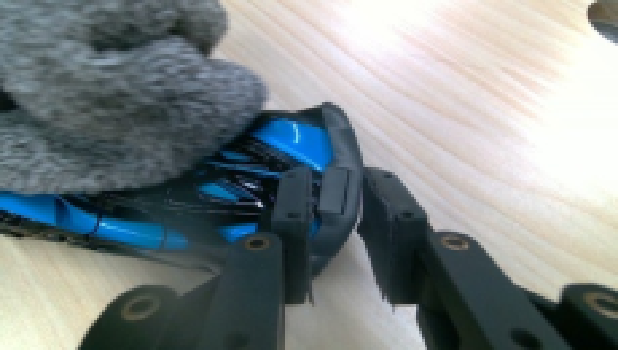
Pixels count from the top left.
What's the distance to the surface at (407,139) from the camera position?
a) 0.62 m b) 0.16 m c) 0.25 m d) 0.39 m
b
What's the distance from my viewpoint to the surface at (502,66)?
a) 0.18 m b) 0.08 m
a
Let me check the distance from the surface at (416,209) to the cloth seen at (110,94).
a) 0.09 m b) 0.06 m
a
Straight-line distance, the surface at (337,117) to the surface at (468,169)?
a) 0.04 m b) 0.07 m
b
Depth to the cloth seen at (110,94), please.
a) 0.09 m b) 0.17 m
a
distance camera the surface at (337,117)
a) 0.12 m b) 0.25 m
a
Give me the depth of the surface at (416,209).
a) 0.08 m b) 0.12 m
a
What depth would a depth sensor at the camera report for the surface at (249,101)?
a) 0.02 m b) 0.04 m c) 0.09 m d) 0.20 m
c
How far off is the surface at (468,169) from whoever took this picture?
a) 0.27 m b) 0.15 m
b
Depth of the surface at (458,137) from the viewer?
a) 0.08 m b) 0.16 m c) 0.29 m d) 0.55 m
b
